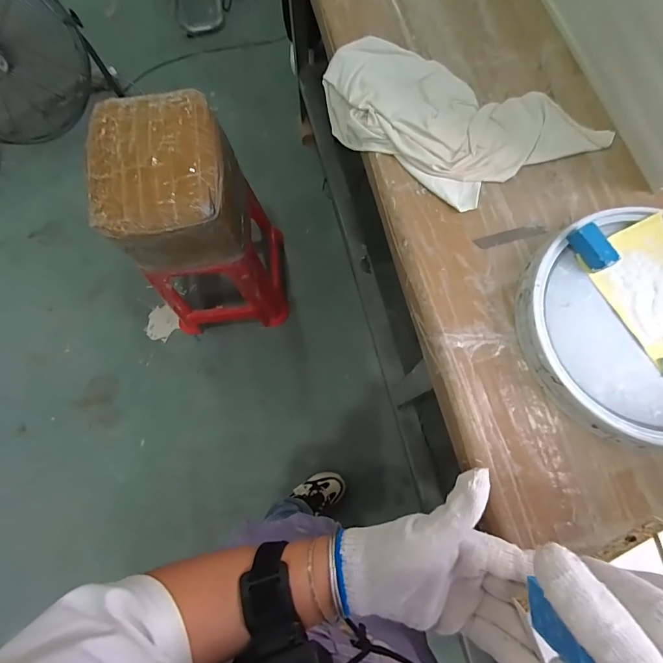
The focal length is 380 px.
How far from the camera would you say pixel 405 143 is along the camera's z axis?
1.794 ft

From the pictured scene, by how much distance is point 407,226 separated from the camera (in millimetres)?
537

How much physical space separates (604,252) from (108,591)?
0.594m

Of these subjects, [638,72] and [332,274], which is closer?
[638,72]

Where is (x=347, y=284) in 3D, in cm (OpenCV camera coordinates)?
(5.8, -17.2, 139.5)

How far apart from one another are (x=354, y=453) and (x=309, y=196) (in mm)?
987

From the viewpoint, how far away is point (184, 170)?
0.807m

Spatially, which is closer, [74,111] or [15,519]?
[15,519]

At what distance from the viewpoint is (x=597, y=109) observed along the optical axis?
578 mm

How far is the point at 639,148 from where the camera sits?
54.2cm

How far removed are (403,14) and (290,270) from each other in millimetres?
884

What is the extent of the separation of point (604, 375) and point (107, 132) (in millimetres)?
1016

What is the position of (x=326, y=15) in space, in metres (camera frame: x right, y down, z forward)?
(-0.008, -0.533, 0.644)

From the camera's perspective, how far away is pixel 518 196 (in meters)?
0.541

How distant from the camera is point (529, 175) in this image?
0.552 metres

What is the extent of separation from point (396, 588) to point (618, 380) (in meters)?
0.366

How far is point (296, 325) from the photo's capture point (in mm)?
1358

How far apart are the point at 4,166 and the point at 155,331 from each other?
1565mm

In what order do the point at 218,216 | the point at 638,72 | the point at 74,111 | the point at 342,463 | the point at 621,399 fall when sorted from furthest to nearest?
1. the point at 74,111
2. the point at 342,463
3. the point at 218,216
4. the point at 638,72
5. the point at 621,399

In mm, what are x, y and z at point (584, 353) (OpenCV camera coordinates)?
(305, 26, 460)

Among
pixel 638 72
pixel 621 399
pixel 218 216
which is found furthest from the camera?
pixel 218 216

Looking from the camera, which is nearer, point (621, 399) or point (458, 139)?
point (621, 399)

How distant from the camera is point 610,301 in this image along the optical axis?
48.0 centimetres
